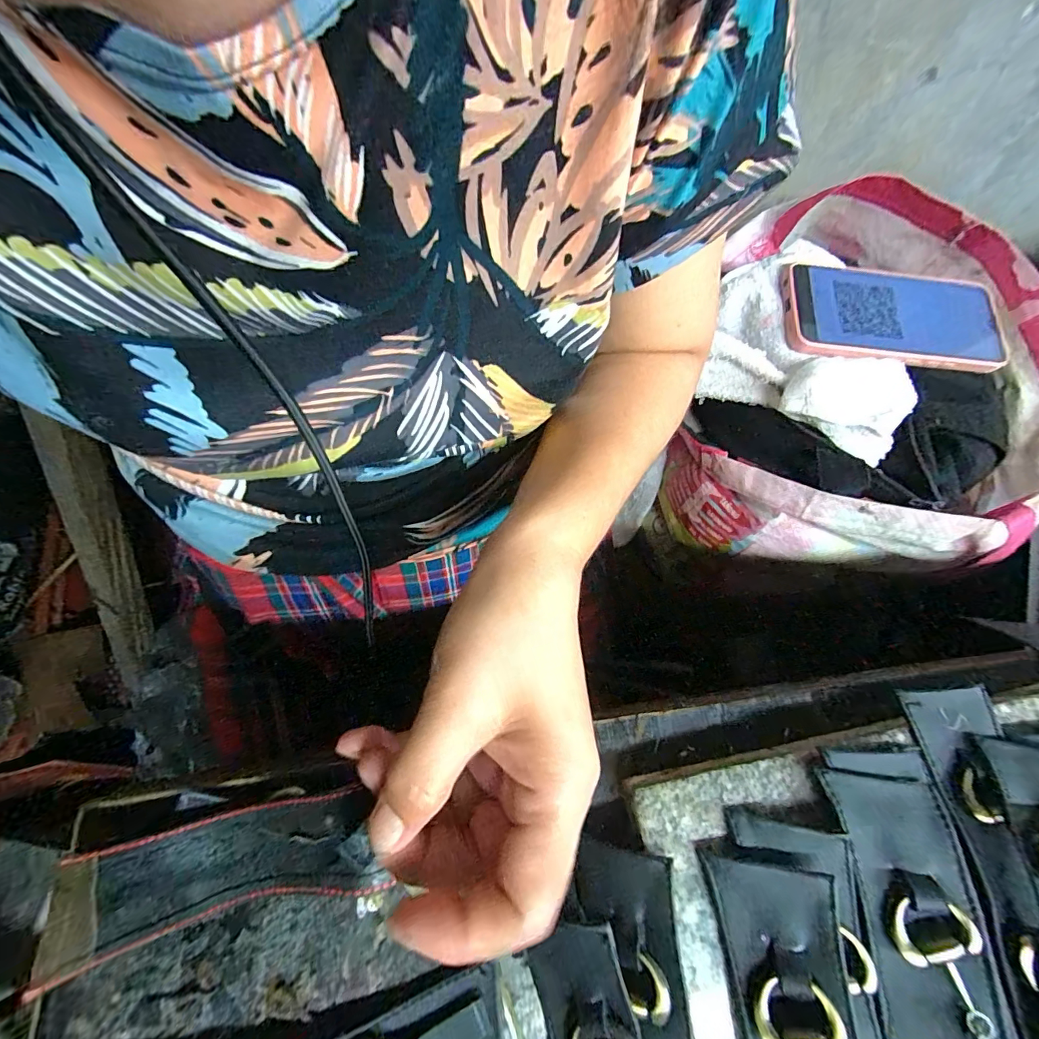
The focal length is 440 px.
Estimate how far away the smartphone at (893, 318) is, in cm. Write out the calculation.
Edges: (783, 305), (1001, 331)
True size parallel to the image plane ≈ 17.2 cm
Size in the image = √((1001 − 783)² + (331 − 305)²) = 220 px
Depth = focal length × true size / size in the image = 440 × 17.2 / 220 = 34.4 cm
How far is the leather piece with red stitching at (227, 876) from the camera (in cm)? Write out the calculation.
Edges: (21, 996), (389, 880)
True size parallel to the image plane ≈ 13.7 cm
Size in the image = √((389 − 21)² + (996 − 880)²) = 386 px
Depth = focal length × true size / size in the image = 440 × 13.7 / 386 = 15.6 cm
